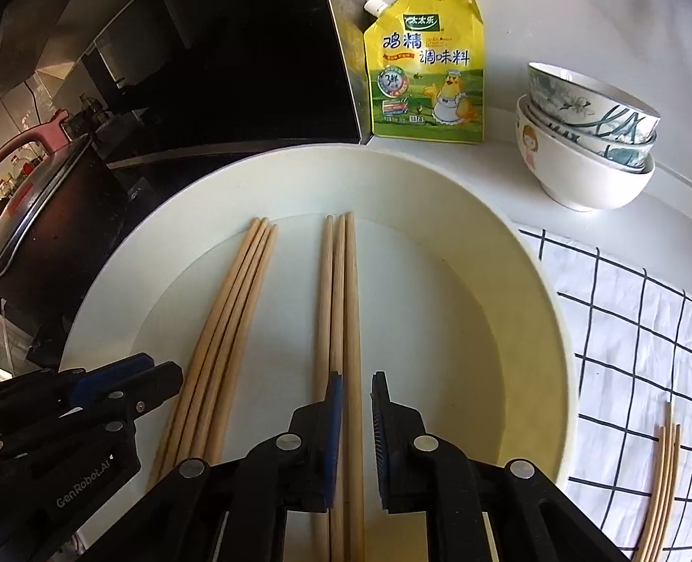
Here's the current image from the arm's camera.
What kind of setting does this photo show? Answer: It shows a kitchen counter.
Depth reading at pixel (x=371, y=106) in mm? Say it as you would aloud. Answer: three hundred nine millimetres
What distance is the big white plate at (x=530, y=291) from the camera at in mm? Say it as you would aloud. Answer: one hundred thirteen millimetres
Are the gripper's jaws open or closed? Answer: The gripper's jaws are slightly open, with a narrow gap between them.
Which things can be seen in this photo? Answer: In view are a large round basin, wooden chopsticks, a yellow seasoning packet, a stack of bowls, a dark pot with a lid, a checked cloth and a black gripper.
Is distance camera to pixel (x=264, y=553) smaller than 20 millimetres? True or false? Answer: false
